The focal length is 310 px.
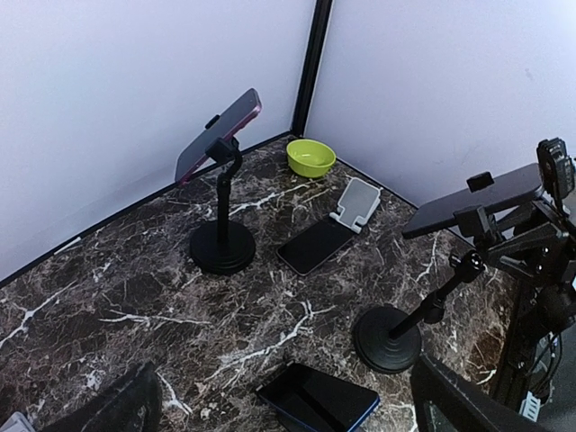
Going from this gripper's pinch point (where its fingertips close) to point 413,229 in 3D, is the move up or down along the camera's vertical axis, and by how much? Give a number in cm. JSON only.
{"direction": "up", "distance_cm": 4.3}

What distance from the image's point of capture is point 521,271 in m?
0.238

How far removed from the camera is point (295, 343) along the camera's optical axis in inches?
16.42

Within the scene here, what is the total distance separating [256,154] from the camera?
0.742 m

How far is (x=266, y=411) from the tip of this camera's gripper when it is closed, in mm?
316

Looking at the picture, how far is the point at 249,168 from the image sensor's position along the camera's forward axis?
2.287ft

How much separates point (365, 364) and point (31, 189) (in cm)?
58.5

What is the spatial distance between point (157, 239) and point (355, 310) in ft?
1.164

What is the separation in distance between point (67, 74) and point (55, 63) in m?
0.027

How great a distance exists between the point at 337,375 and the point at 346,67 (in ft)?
2.266

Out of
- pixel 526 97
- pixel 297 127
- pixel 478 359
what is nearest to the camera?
pixel 478 359

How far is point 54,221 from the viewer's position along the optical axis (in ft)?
1.469

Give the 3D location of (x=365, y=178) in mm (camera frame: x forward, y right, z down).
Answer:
(743, 210, -96)

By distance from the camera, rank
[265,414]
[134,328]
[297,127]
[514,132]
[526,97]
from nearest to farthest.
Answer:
[265,414], [134,328], [526,97], [514,132], [297,127]

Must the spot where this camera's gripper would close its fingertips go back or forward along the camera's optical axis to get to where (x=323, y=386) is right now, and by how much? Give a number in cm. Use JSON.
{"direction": "forward", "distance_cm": 21.9}

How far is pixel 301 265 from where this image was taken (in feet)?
1.677

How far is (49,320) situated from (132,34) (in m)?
0.460

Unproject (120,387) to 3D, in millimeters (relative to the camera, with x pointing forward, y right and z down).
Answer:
(71, -46, 49)

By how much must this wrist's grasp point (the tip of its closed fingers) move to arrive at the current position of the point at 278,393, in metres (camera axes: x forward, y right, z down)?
(0.235, -0.005, 0.156)

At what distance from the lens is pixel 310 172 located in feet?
2.199

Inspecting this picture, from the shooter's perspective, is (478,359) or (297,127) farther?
(297,127)

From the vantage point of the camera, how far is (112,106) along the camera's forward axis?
43.4 centimetres

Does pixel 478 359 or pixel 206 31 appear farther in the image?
pixel 206 31

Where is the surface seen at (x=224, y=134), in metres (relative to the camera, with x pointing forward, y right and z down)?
(0.346, -0.065, -0.096)

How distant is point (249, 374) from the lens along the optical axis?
37.5cm

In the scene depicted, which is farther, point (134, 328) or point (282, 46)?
point (282, 46)

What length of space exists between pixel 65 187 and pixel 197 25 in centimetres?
36.5
